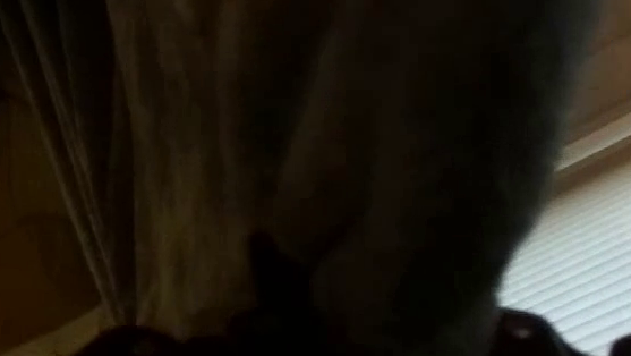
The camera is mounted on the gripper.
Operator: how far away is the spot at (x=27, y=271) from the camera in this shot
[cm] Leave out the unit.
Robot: 136
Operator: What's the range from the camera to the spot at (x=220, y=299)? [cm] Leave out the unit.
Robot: 15
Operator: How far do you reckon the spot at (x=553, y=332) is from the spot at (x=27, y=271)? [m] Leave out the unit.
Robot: 1.34
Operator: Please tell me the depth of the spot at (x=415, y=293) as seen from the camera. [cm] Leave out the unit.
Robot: 12
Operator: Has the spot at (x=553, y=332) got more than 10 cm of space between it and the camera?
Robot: Yes
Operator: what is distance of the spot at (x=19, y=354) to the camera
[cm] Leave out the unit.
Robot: 131
